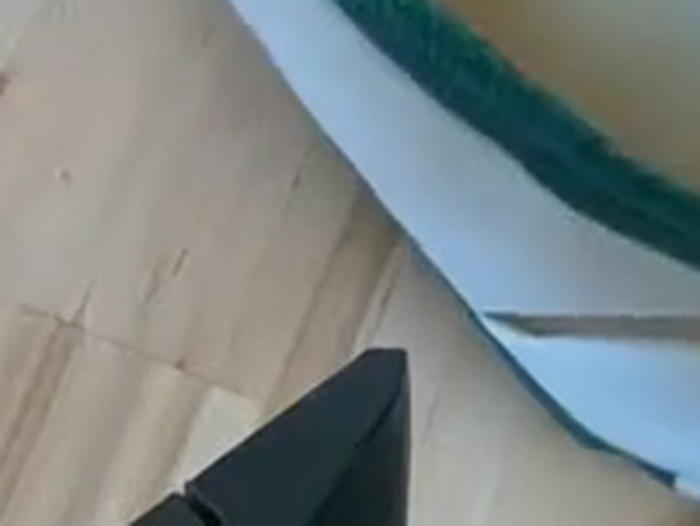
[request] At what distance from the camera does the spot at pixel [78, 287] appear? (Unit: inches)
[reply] 7.0 in.
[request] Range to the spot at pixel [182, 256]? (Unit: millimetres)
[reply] It's about 185 mm away.
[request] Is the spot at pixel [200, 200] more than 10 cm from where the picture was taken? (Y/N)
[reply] Y
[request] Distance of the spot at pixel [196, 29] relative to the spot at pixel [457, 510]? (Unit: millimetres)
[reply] ~93 mm
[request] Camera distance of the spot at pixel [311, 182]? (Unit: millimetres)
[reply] Close to 193 mm.
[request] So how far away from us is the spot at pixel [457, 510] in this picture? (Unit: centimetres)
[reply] Depth: 19.9 cm.
